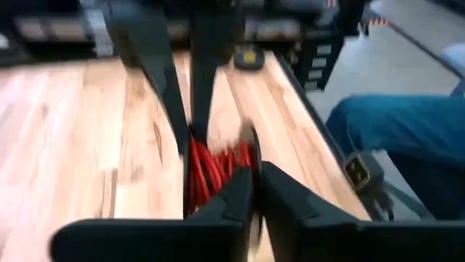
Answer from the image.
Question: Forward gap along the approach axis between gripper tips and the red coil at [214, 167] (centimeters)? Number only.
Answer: 1.1

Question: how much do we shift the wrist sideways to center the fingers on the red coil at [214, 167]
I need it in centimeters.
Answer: 2.0 left

